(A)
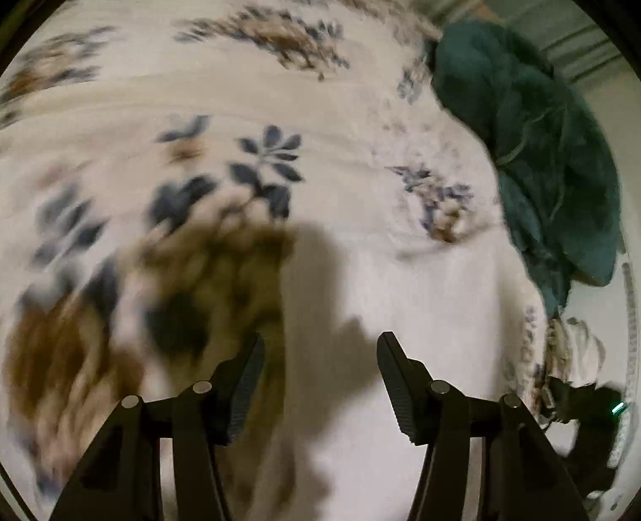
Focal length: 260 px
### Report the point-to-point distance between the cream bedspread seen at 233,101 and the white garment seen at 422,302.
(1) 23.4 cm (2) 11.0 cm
(1)

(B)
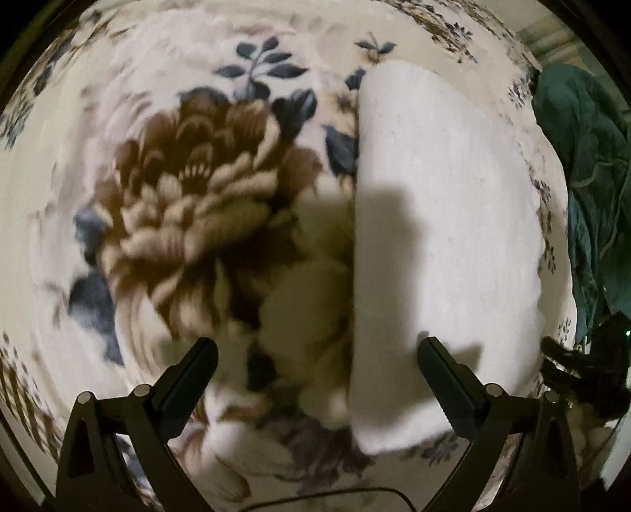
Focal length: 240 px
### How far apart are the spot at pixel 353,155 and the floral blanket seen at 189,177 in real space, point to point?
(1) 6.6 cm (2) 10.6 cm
(2)

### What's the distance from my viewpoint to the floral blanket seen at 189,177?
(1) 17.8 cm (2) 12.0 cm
(2)

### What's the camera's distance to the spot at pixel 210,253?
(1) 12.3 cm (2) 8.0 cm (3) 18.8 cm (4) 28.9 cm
(1)

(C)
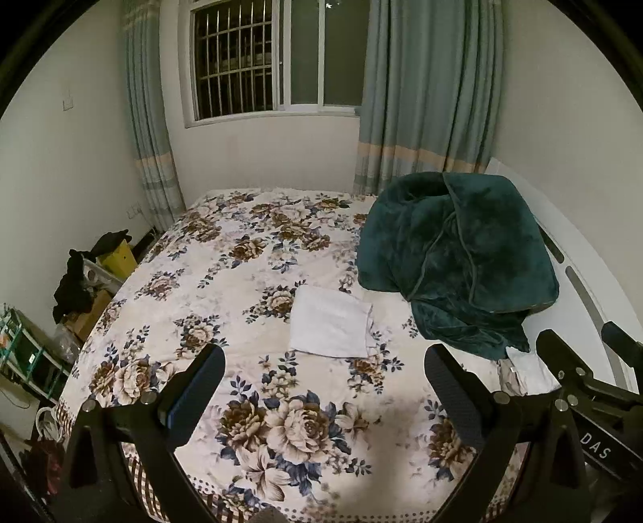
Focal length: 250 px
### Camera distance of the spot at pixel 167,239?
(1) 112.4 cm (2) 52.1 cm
(1)

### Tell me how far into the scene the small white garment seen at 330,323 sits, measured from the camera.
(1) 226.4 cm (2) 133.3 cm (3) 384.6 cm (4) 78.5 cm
(4)

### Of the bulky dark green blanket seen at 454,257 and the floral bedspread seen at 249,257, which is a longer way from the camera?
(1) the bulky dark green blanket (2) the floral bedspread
(2)

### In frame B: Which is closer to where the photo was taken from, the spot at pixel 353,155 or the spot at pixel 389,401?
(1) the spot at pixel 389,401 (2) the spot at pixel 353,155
(1)

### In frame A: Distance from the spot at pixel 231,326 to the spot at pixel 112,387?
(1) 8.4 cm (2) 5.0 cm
(1)

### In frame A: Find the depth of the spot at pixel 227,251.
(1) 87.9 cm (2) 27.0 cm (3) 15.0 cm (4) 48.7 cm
(3)

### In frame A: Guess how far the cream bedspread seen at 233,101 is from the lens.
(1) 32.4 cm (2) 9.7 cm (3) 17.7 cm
(3)

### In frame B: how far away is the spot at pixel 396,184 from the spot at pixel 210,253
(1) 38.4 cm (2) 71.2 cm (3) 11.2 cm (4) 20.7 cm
(3)

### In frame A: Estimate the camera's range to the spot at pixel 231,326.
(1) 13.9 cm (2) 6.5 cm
(1)

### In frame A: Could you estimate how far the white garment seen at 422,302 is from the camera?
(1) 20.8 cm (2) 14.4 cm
(1)

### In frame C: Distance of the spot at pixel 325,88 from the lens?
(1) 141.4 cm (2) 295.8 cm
(1)

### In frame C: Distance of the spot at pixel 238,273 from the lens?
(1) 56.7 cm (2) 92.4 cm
(2)

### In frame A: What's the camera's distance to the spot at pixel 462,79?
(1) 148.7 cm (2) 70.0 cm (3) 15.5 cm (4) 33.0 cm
(4)

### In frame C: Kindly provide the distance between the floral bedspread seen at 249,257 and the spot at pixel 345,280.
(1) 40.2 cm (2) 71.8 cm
(1)

